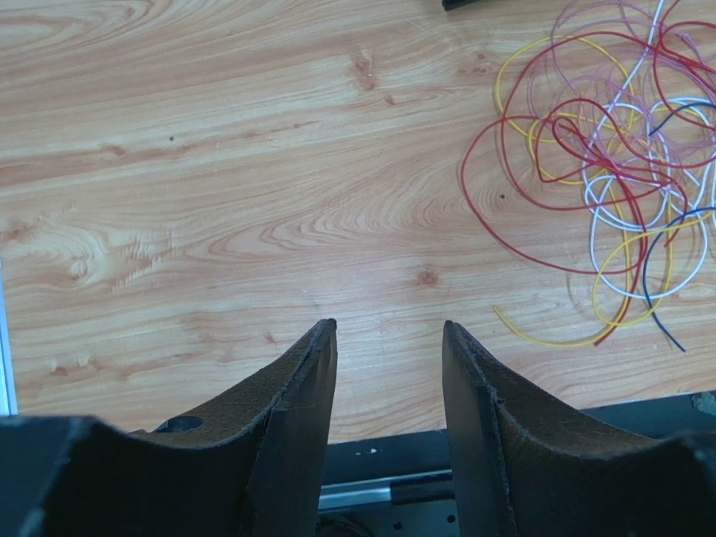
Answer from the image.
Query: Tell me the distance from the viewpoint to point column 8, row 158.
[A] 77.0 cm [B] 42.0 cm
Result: B
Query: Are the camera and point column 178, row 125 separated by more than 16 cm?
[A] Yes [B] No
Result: A
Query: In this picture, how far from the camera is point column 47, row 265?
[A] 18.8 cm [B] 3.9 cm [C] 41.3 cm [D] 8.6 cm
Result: C
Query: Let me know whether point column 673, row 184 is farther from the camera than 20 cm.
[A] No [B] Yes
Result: B
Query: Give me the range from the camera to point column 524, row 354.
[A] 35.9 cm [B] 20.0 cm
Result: A
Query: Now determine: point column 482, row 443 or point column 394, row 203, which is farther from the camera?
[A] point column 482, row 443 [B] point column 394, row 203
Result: B
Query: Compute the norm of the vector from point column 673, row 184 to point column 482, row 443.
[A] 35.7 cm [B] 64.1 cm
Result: A
